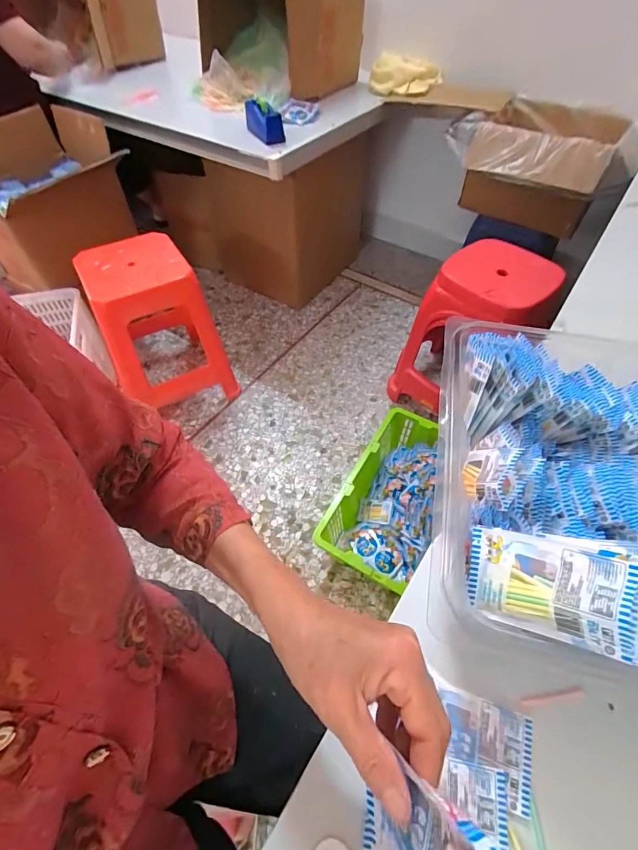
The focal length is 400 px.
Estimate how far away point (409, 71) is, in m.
1.18
